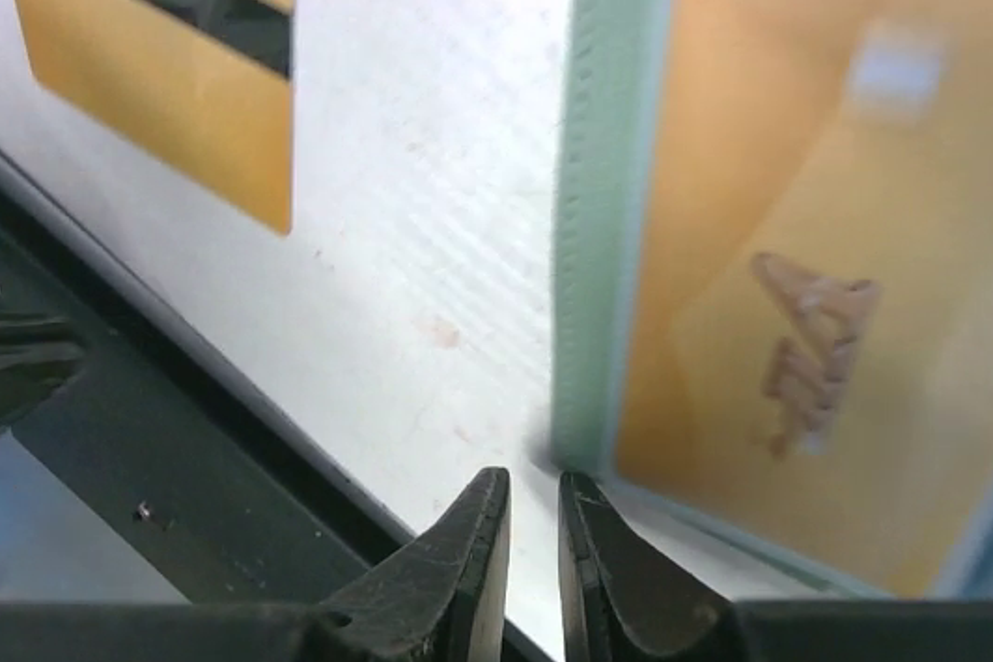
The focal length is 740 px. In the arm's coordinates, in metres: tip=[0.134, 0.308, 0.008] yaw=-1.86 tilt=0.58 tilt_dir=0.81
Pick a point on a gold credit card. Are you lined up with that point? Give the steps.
Gold credit card: at (163, 41)
Where the gripper would land: (553, 461)
Error right in the image ~ -0.093 m
Error up in the image ~ 0.075 m
Image right, in the arm's axes = (cos(yaw), sin(yaw)) = (cos(-1.86), sin(-1.86)) = (-0.285, -0.958)
Image up, in the arm's axes = (-sin(yaw), cos(yaw)) = (0.958, -0.285)
Move = error right * image right + error up * image up = -0.093 * (-0.285, -0.958) + 0.075 * (0.958, -0.285) = (0.098, 0.068) m
New position = tip + move = (0.134, 0.308) + (0.098, 0.068) = (0.232, 0.376) m
Length of the move = sqrt(0.098**2 + 0.068**2) = 0.119 m
Lined up (within 0.02 m)? 0.119 >= 0.02, so no
